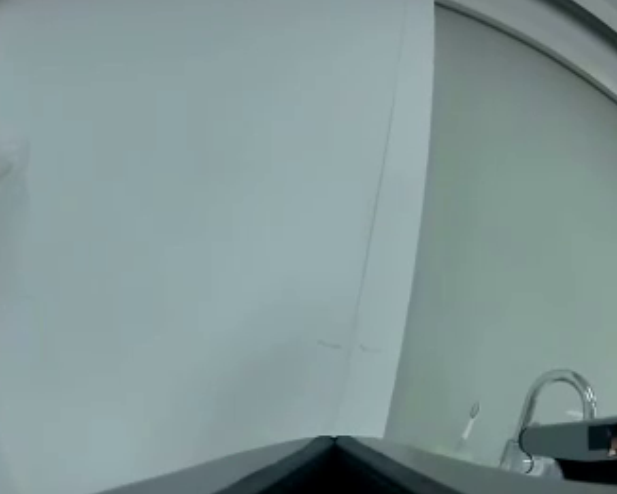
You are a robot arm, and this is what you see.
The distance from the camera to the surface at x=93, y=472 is 388 millimeters.
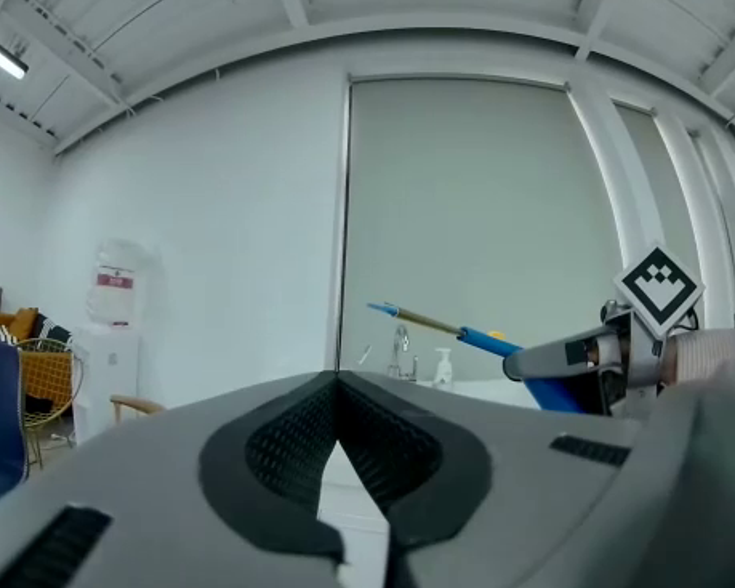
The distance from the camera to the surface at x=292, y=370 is 937 millimeters.
